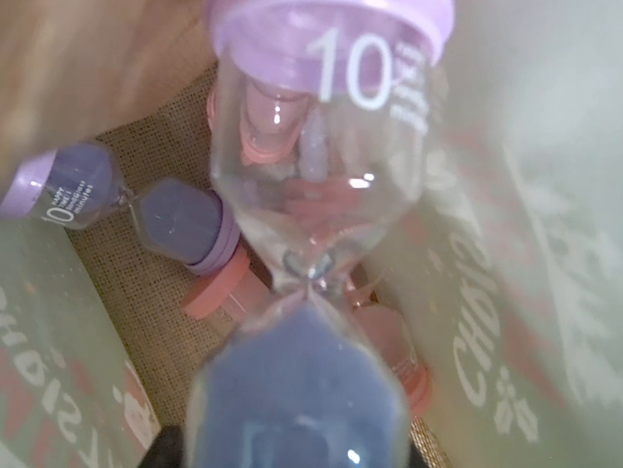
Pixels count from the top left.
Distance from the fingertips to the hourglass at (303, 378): 3.4 centimetres.
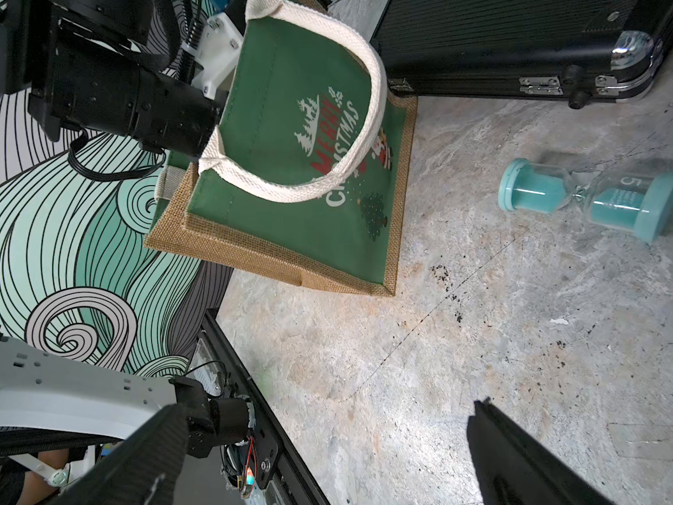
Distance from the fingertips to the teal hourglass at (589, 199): 26.1 centimetres.
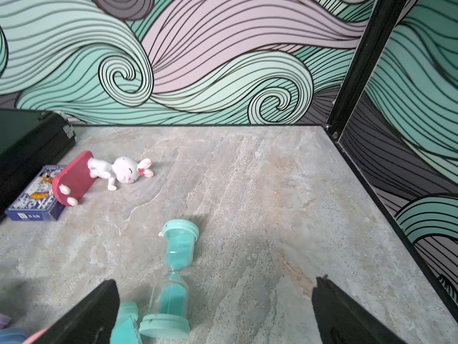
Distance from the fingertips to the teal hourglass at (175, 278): 13.0 centimetres.
